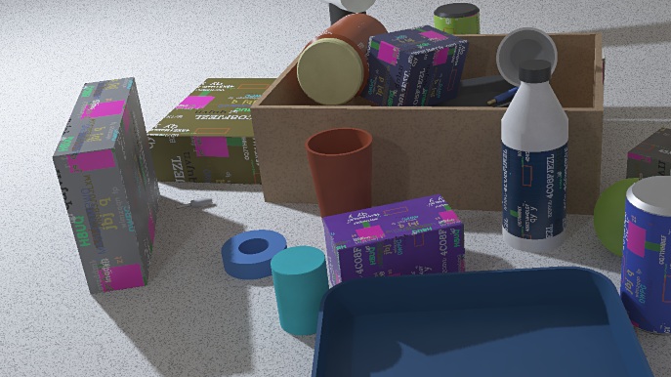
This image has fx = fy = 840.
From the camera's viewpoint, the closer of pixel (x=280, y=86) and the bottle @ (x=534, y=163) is the bottle @ (x=534, y=163).
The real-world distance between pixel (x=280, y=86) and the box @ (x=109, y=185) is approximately 28.5 centimetres.
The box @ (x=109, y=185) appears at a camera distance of 80.6 centimetres.
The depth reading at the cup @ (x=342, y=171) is 83.3 centimetres.
